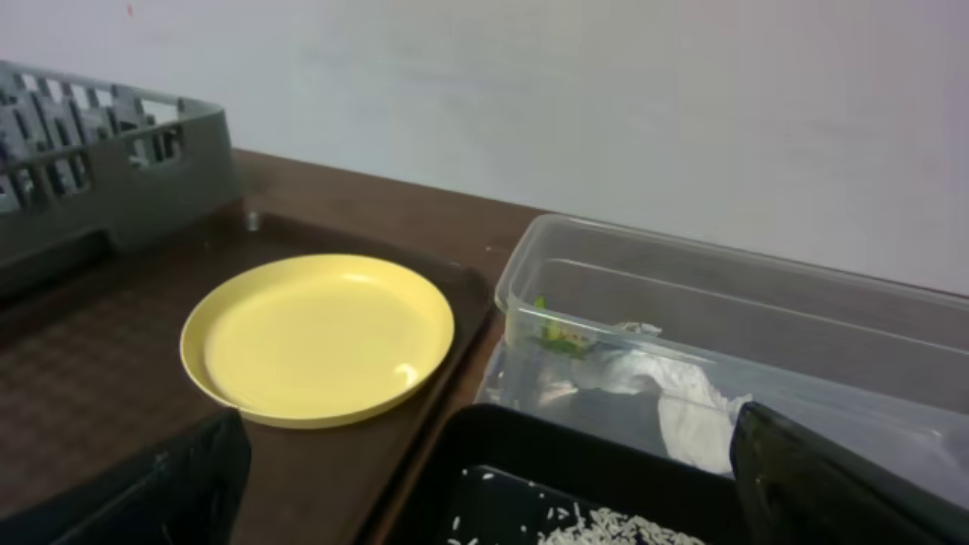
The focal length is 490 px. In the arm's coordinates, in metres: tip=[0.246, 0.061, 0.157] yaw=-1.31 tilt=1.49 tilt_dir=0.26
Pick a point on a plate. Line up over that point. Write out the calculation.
Plate: pixel (318, 338)
Where the gripper would land: below the image
Offset right in the image ≈ -0.111 m
Offset up in the image ≈ 0.226 m
Image right, in the arm's axes = (cos(yaw), sin(yaw)) = (cos(-1.31), sin(-1.31)) = (0.258, -0.966)
Image up, in the arm's axes = (-sin(yaw), cos(yaw)) = (0.966, 0.258)
Move = offset right · image right + offset up · image up = -0.111 · (0.258, -0.966) + 0.226 · (0.966, 0.258) = (0.190, 0.166) m
Goal = tip + move = (0.246, 0.061) + (0.190, 0.166) = (0.436, 0.227) m
Distance to move = √(0.190² + 0.166²) = 0.252 m
Lined up before the move (within 0.02 m)? 0.252 ≥ 0.02, so no
